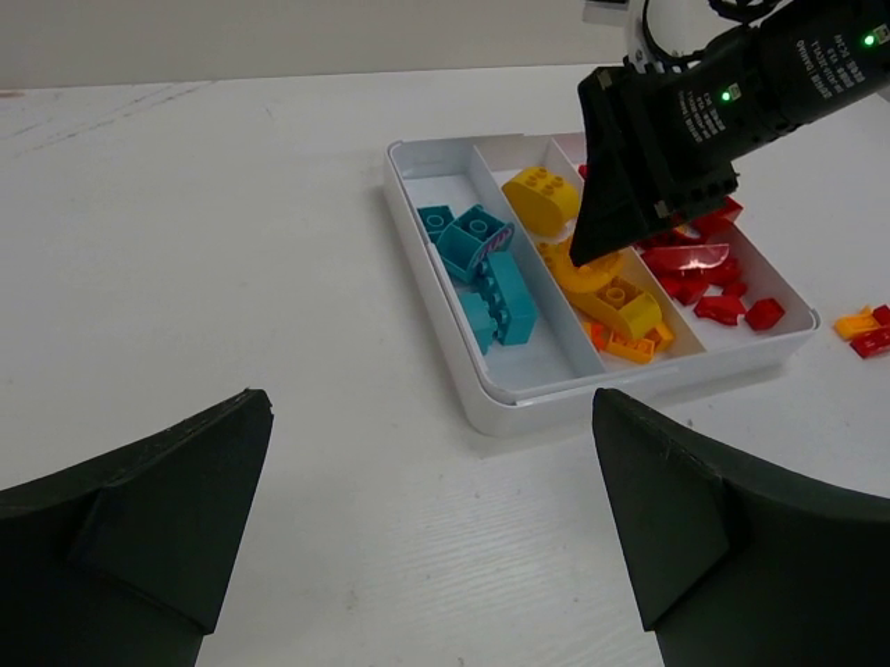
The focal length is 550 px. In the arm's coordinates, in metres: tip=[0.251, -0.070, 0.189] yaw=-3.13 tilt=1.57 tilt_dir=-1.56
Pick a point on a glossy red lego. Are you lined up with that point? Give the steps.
Glossy red lego: pixel (768, 311)
Where the gripper would land if lowered vertically: (400, 584)
Gap right in the image: about 0.274 m
Gap up in the image: about 0.197 m
Image right, in the arm's axes = (cos(yaw), sin(yaw)) = (cos(-3.13), sin(-3.13)) = (-1.000, -0.012)
Image up, in the arm's axes = (-sin(yaw), cos(yaw)) = (0.012, -1.000)
Move = gap right * image right + gap up * image up = 0.274 * (-1.000, -0.012) + 0.197 * (0.012, -1.000) = (-0.272, -0.200) m
Goal = tip + move = (0.251, -0.070) + (-0.272, -0.200) = (-0.021, -0.270) m
Length of the move = sqrt((-0.272)^2 + (-0.200)^2) = 0.338 m
Lined up (within 0.02 m)? 0.338 >= 0.02, so no
